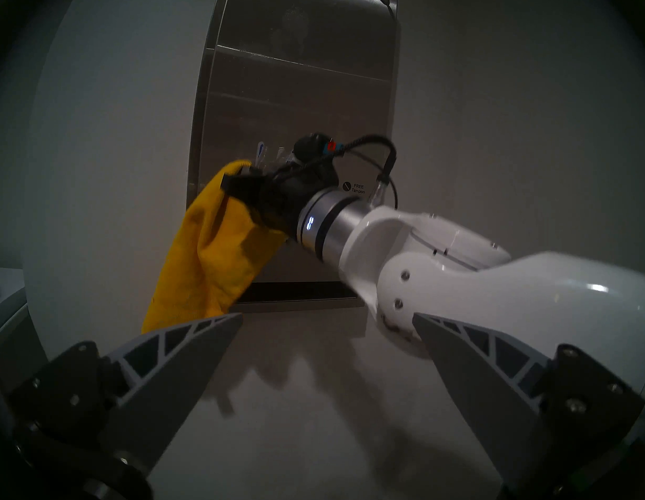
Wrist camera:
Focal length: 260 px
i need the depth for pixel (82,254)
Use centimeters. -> 33.6
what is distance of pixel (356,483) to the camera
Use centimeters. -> 64.7
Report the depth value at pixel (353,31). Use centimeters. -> 38.1
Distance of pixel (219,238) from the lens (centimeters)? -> 29.2
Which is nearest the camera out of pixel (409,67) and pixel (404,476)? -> pixel (409,67)
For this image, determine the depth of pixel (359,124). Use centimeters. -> 41.7
